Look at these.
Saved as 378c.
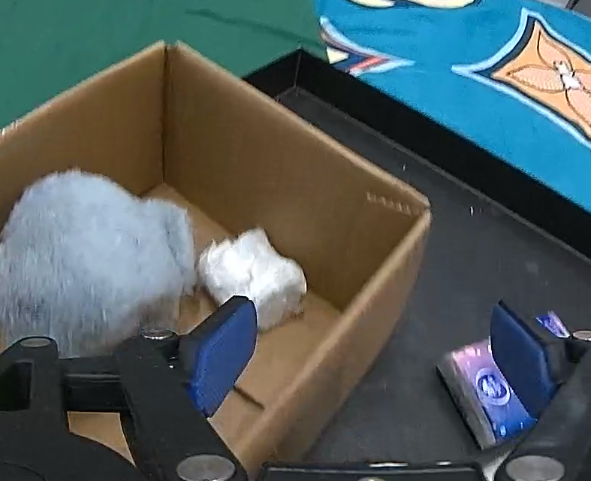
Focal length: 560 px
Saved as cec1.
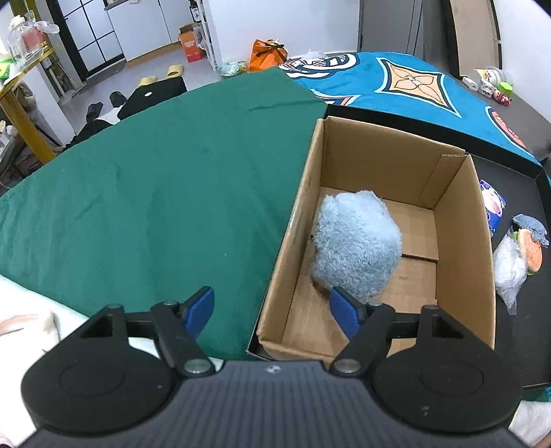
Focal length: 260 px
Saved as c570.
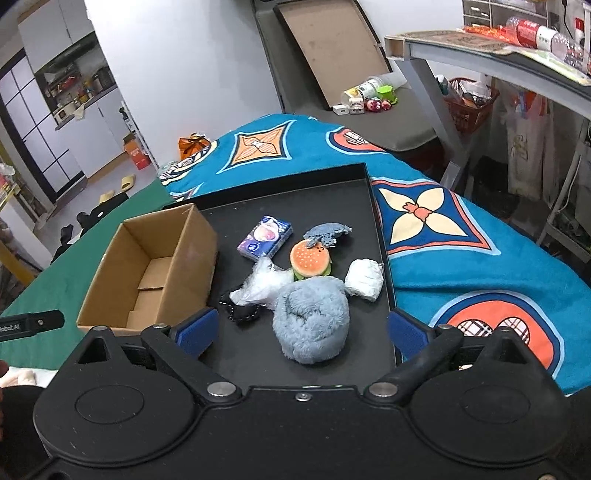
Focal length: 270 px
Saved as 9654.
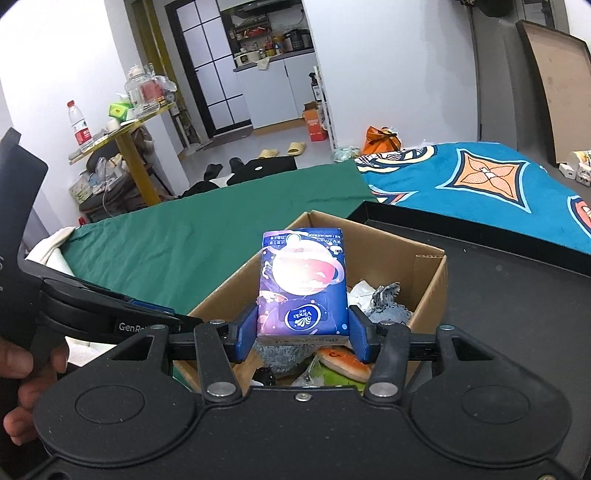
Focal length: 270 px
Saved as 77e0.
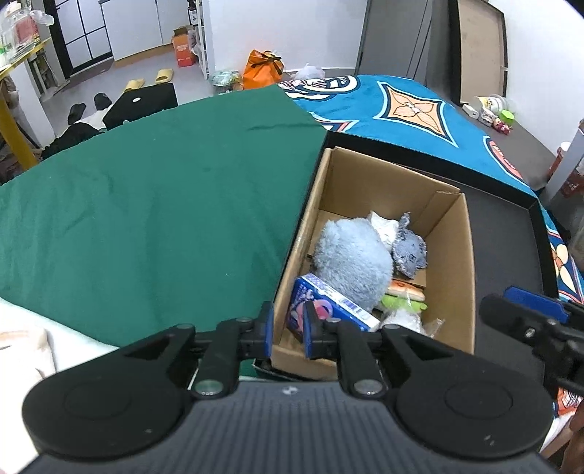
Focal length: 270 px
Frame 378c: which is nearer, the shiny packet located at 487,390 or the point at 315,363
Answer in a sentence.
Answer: Measured from the camera, the closer of the shiny packet located at 487,390 and the point at 315,363 is the point at 315,363.
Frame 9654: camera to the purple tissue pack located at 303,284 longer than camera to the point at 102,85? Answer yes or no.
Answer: No.
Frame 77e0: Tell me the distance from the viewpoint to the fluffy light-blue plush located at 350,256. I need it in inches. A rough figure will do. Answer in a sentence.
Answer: The camera is separated from the fluffy light-blue plush located at 350,256 by 8 inches.
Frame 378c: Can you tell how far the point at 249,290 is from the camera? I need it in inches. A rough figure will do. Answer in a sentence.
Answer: From where the picture was taken, the point at 249,290 is about 10 inches away.
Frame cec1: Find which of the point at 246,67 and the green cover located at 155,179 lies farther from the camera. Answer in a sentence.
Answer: Measured from the camera, the farther of the point at 246,67 and the green cover located at 155,179 is the point at 246,67.
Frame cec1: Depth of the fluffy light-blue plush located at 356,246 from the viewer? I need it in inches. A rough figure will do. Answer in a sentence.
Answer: The distance from the camera to the fluffy light-blue plush located at 356,246 is 7 inches.
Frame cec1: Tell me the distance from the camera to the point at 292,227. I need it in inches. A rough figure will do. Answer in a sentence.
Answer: The estimated depth of the point at 292,227 from the camera is 6 inches.
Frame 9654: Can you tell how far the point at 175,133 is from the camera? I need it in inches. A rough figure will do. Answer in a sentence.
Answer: From the lens, the point at 175,133 is about 108 inches away.
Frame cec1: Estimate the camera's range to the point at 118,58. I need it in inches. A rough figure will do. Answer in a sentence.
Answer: From the lens, the point at 118,58 is about 80 inches away.
